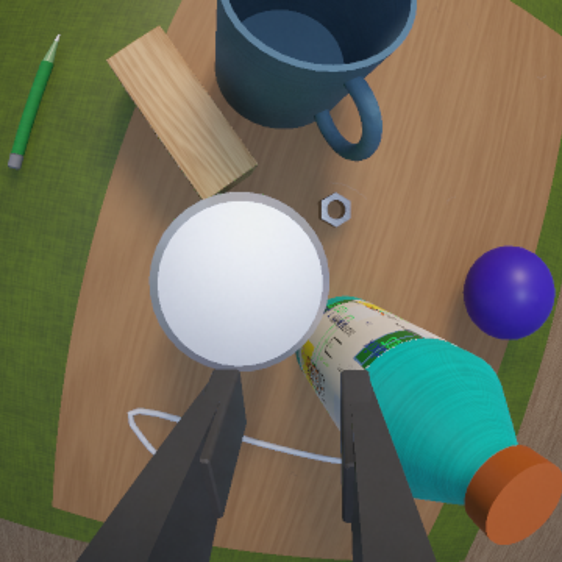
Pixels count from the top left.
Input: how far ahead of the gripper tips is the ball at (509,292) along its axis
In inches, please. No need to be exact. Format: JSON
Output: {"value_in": 6}
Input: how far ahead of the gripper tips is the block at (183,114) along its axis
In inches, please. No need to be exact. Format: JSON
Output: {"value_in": 5}
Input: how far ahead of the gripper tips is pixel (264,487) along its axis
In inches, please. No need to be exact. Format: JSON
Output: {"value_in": 5}
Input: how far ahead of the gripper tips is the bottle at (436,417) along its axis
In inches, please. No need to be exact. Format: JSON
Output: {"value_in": 1}
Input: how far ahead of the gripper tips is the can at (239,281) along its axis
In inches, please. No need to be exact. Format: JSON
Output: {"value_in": 3}
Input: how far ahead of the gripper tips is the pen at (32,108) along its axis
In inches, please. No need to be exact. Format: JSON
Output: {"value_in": 6}
